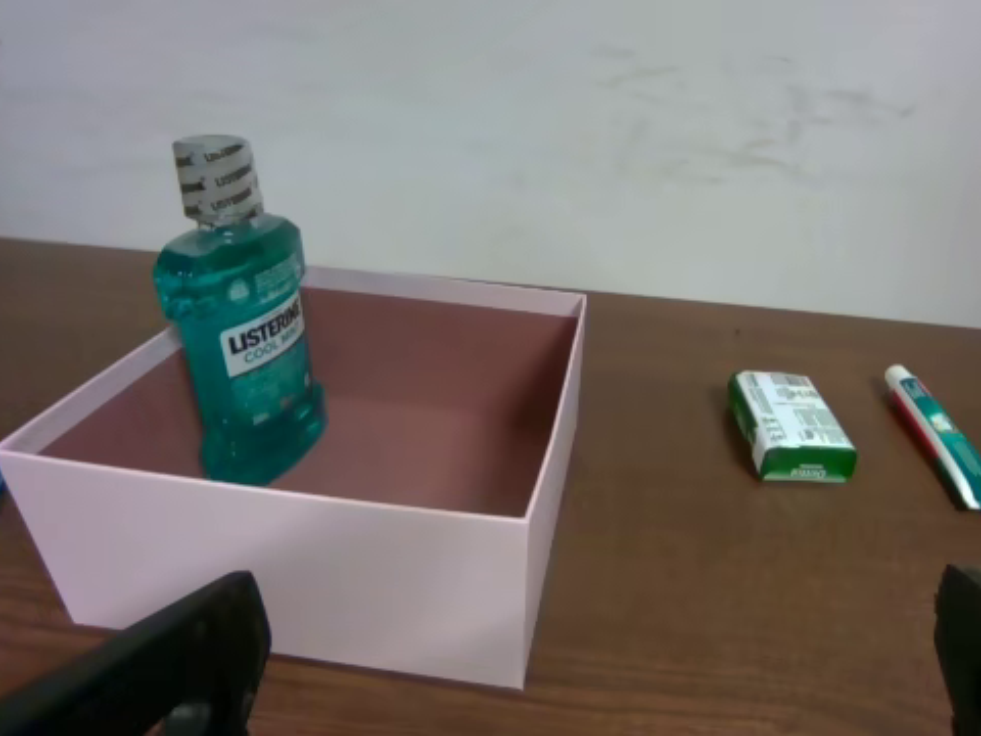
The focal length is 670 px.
<question>Do you agree or disagree: the gripper isn't to the left of the teal mouthwash bottle at (x=229, y=268) in the wrist camera image.</question>
<answer>Agree</answer>
<question>To push the teal mouthwash bottle at (x=229, y=268) toward the teal Colgate toothpaste tube at (x=969, y=477), which side of the teal mouthwash bottle at (x=229, y=268) does my hand go on, left or right, from the camera's view?</question>
<answer>Left</answer>
<question>To crop the teal Colgate toothpaste tube at (x=969, y=477) out of the photo while keeping the teal mouthwash bottle at (x=229, y=268), which edge should you trim from: bottom or top?</question>
<answer>Bottom</answer>
<question>Rejecting the object shown higher in the frame, which of the teal mouthwash bottle at (x=229, y=268) or the teal Colgate toothpaste tube at (x=969, y=477) would be chosen?</question>
<answer>The teal Colgate toothpaste tube</answer>
